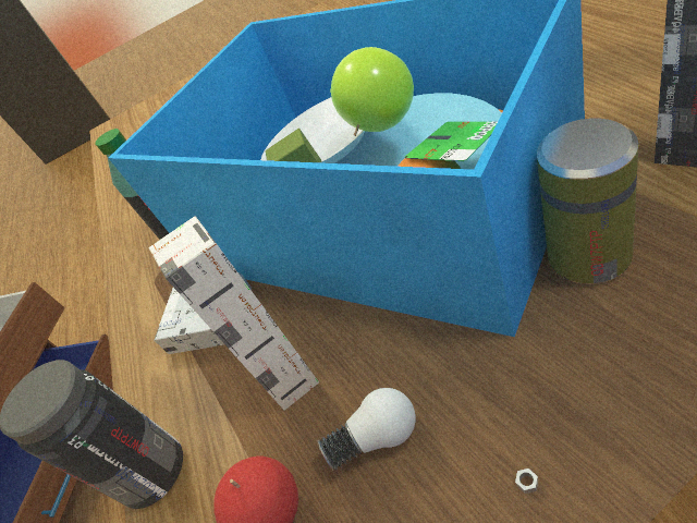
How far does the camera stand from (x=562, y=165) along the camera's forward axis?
0.363 meters

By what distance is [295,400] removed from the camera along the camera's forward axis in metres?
0.454

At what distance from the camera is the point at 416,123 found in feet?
1.842

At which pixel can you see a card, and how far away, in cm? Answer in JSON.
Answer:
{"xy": [453, 141], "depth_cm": 44.0}

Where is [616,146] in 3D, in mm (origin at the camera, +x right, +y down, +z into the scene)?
(183, -78, 357)

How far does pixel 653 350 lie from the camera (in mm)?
380

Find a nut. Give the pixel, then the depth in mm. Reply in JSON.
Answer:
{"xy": [529, 474], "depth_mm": 348}

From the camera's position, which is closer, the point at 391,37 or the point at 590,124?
the point at 590,124

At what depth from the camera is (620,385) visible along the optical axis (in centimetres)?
37.1

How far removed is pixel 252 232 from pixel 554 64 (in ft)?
0.974

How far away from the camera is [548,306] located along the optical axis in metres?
0.434

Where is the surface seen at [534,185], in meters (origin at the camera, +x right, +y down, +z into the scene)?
(0.146, -0.060, 0.412)

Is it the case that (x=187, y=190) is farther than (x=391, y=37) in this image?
No

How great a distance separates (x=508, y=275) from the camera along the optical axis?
0.386 m

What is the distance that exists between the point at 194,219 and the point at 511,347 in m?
0.264

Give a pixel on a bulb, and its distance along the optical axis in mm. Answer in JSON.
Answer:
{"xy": [370, 427], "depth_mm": 375}

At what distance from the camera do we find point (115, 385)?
0.546 metres

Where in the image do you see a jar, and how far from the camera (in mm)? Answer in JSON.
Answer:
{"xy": [92, 434], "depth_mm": 366}

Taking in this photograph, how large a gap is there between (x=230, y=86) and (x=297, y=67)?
0.091 meters

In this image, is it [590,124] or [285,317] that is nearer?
[590,124]

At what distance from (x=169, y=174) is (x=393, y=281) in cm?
23.0
